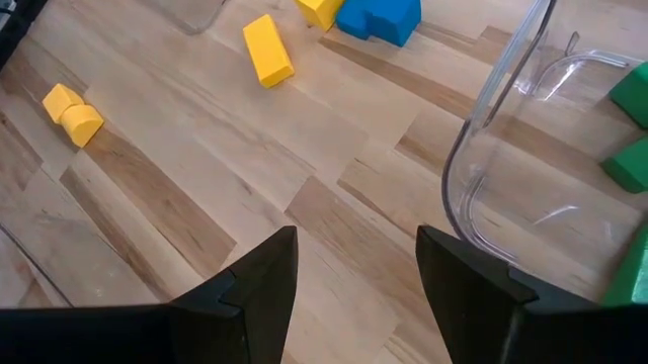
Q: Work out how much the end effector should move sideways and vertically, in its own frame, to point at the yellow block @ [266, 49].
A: 2.6in to the left, then 2.6in up
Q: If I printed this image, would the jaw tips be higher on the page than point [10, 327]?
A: Yes
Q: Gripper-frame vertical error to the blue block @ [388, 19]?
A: 3.3in up
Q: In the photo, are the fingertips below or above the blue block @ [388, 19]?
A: Below
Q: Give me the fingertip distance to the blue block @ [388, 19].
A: Approx. 7.5in
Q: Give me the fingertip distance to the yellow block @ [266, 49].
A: Approx. 9.1in
